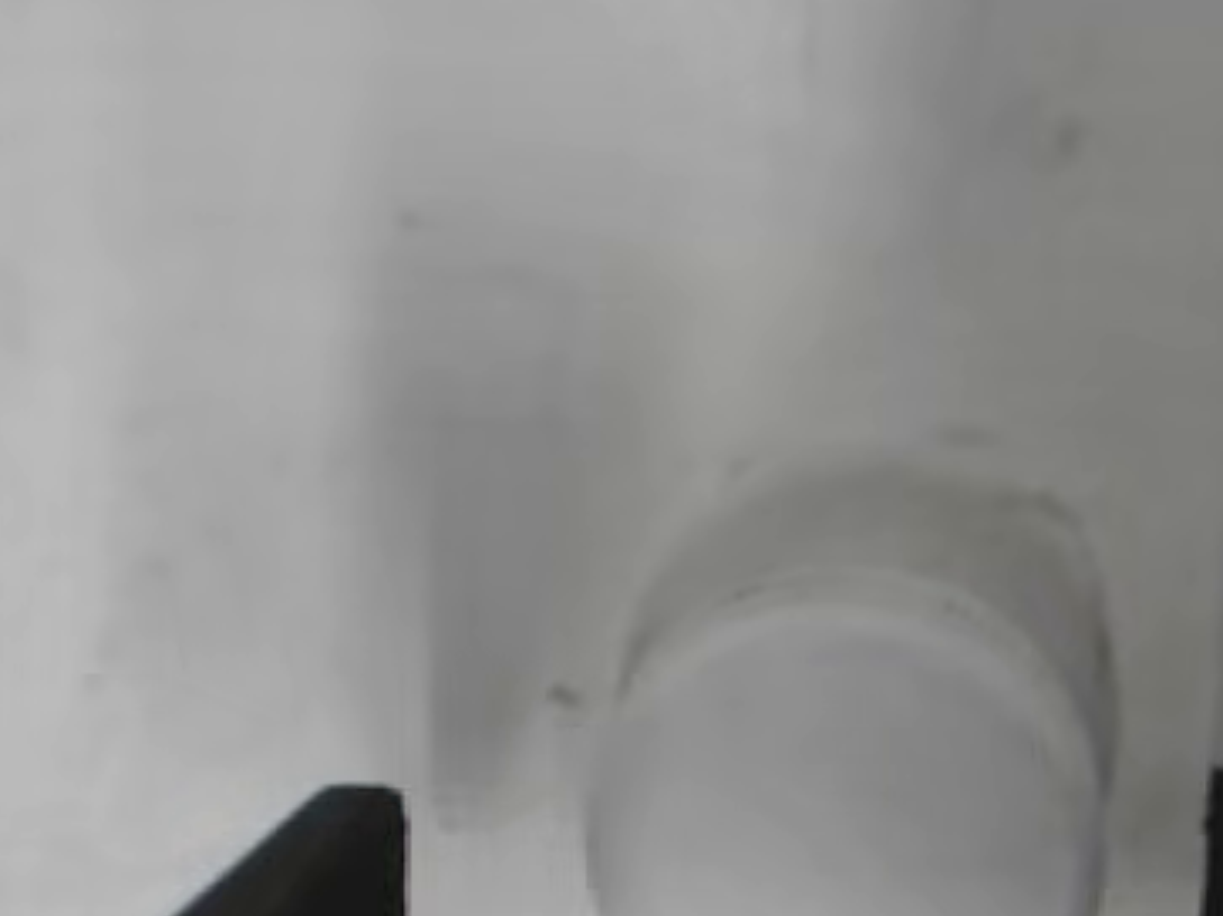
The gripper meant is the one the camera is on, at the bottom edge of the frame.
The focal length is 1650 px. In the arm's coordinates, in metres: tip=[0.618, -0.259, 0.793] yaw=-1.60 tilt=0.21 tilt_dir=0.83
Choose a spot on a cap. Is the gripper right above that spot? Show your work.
Cap: at (850, 826)
Going straight down, the gripper lands at: (811, 889)
Gap right in the picture ≈ 0.003 m
Gap up in the picture ≈ 0.005 m
Picture right, in the arm's axes = (cos(yaw), sin(yaw)) = (cos(-1.60), sin(-1.60)) = (-0.029, -1.000)
Picture up, in the arm's axes = (-sin(yaw), cos(yaw)) = (1.000, -0.029)
Move = gap right × picture right + gap up × picture up = 0.003 × (-0.029, -1.000) + 0.005 × (1.000, -0.029) = (0.005, -0.003) m
New position = tip + move = (0.618, -0.259) + (0.005, -0.003) = (0.623, -0.262) m
Distance to move = √(0.005² + (-0.003)²) = 0.006 m
Lined up (within 0.02 m)? 0.006 < 0.02, so yes
